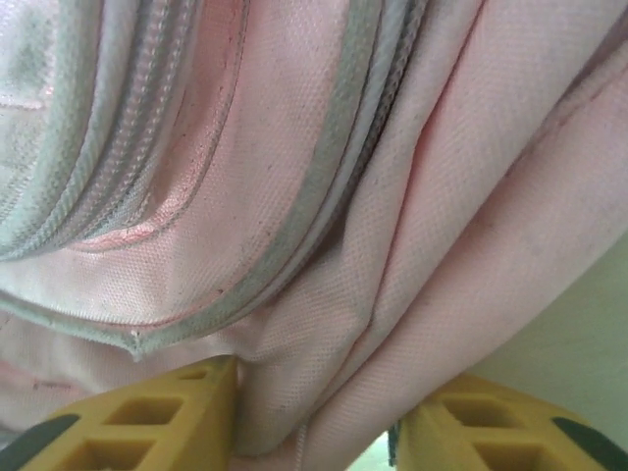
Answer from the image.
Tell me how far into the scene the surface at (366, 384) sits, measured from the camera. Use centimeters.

7.0 cm.

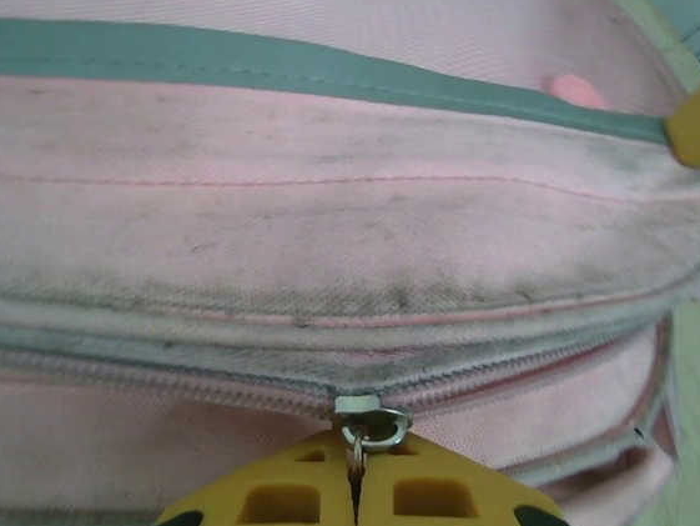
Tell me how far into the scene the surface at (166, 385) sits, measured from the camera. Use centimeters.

7.6 cm.

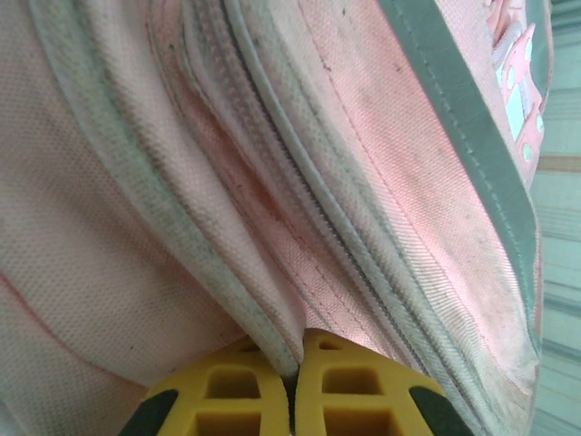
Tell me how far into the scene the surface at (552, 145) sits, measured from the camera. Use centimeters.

58.0 cm.

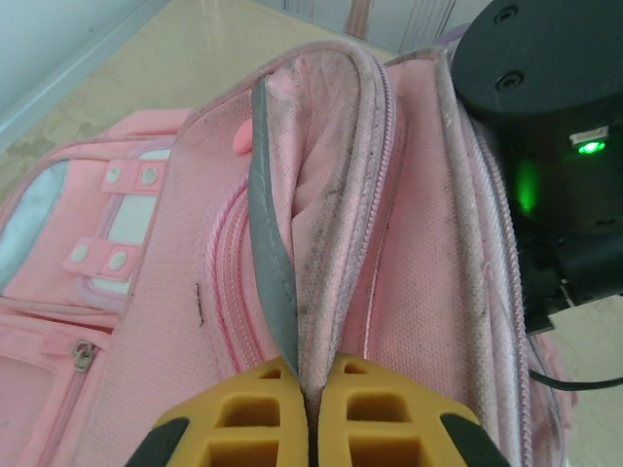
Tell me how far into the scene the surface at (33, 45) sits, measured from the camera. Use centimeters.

45.8 cm.

